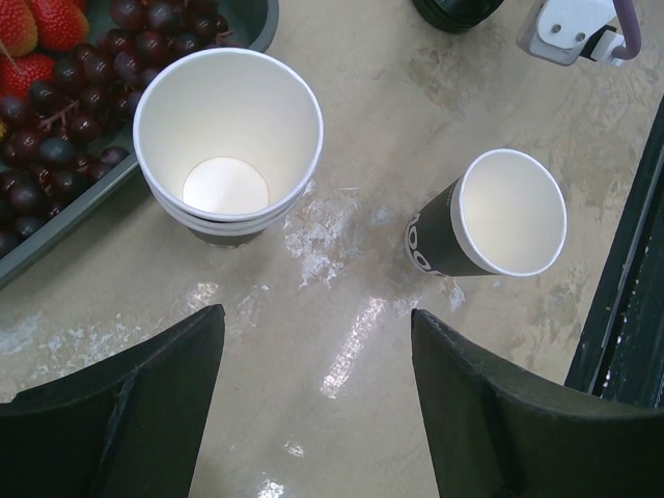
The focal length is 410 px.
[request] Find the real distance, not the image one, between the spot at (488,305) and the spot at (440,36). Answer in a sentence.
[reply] As the crow flies, the spot at (488,305) to the spot at (440,36) is 11.1 inches.
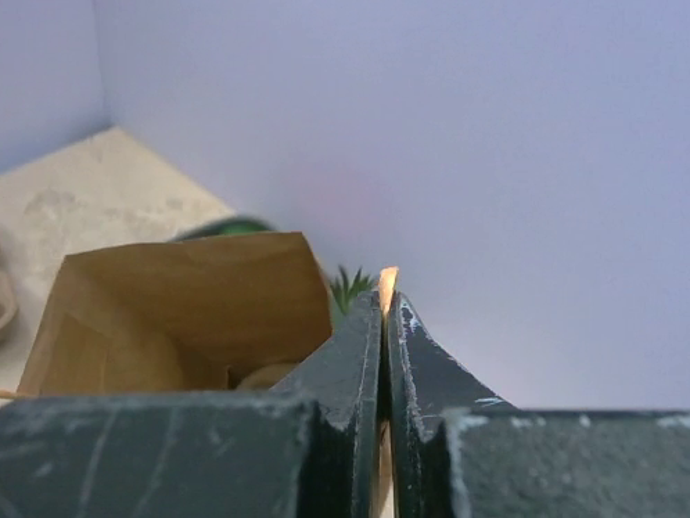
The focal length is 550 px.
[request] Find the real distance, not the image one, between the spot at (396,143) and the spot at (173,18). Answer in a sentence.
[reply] As the crow flies, the spot at (396,143) to the spot at (173,18) is 15.6 inches.
